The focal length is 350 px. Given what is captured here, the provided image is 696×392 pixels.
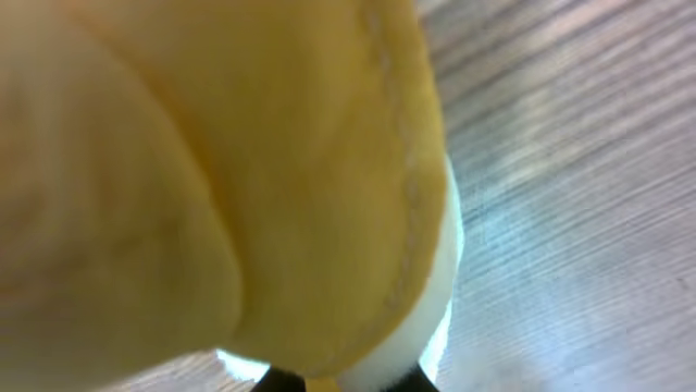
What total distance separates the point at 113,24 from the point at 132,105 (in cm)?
2.6

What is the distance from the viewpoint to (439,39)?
0.111 m

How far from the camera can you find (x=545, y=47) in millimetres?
110

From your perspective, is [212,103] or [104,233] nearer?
[212,103]

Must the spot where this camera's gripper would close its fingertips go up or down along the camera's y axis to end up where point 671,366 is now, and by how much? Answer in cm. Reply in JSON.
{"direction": "down", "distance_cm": 4.6}

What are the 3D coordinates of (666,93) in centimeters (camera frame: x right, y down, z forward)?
(10.5, -3.3, 11.5)

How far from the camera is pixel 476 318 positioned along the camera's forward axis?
15.8 cm

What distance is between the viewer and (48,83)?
0.123 m

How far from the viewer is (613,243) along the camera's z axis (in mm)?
139

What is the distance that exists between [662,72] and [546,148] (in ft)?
0.131

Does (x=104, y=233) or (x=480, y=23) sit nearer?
(x=480, y=23)

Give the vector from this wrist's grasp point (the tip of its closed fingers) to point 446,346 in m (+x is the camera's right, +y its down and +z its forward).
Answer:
(0.048, 0.037, 0.071)

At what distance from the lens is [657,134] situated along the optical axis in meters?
0.120

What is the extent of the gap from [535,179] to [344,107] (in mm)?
75

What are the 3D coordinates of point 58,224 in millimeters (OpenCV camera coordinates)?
(-119, 12, 144)

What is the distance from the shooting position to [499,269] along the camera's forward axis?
146 millimetres

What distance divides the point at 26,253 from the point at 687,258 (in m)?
0.274

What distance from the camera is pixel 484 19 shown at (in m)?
0.108

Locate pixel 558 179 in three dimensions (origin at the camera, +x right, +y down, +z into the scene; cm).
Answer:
(7.8, -0.6, 12.9)

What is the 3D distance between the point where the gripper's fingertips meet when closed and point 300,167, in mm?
57

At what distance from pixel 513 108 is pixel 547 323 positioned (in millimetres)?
102

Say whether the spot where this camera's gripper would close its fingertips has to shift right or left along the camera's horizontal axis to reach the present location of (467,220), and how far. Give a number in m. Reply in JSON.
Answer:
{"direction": "right", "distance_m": 0.048}

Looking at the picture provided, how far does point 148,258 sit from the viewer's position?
0.150 m

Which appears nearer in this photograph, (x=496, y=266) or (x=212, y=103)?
(x=212, y=103)

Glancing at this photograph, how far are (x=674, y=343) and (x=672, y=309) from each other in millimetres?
21
